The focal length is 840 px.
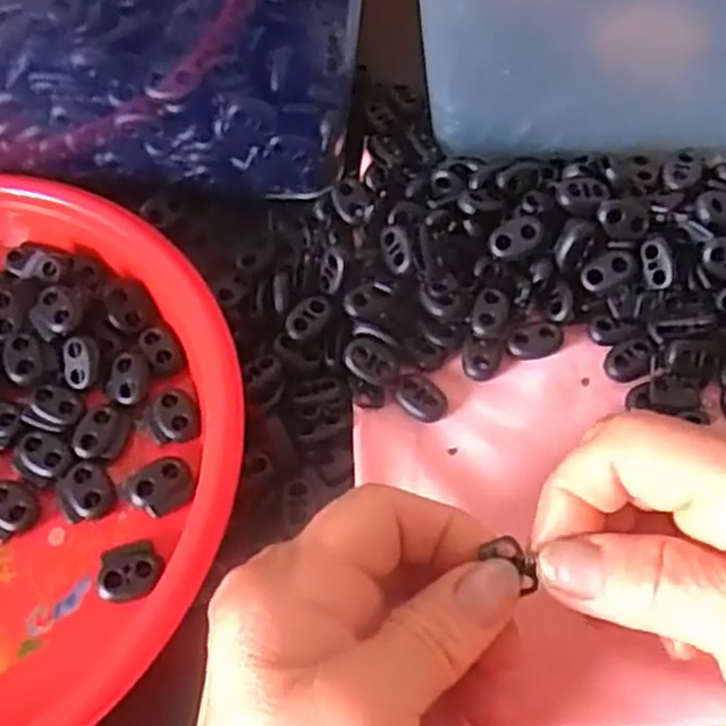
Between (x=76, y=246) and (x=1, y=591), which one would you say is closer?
(x=1, y=591)

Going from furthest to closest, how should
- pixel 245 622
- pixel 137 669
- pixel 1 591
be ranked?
pixel 1 591 → pixel 137 669 → pixel 245 622

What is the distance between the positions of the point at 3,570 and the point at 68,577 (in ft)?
0.074

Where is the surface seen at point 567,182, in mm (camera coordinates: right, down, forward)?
(79, -70, 322)

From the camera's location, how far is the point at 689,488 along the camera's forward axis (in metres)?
0.202

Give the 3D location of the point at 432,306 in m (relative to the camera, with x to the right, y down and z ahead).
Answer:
(0.026, -0.021, 0.316)

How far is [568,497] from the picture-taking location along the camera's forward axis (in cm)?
22.6

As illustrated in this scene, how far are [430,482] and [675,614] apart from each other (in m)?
0.110

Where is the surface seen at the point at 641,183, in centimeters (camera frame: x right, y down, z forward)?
(11.1, -7.1, 33.1)

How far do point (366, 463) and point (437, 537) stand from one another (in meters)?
0.068

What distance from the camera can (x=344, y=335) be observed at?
0.314m

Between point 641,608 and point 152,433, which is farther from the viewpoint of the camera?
point 152,433

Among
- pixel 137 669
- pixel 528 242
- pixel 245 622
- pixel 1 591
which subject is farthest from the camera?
pixel 528 242

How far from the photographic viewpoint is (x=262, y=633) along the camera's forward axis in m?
0.196

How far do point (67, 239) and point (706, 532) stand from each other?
263mm

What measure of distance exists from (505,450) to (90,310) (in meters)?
0.164

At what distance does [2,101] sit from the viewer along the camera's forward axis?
30.1 centimetres

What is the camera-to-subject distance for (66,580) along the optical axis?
0.934ft

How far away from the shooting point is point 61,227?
34.1 centimetres

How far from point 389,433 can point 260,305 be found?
6.9 centimetres

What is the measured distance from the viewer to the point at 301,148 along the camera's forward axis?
1.077 feet

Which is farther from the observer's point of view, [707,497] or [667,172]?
[667,172]

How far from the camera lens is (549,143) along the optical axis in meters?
0.343
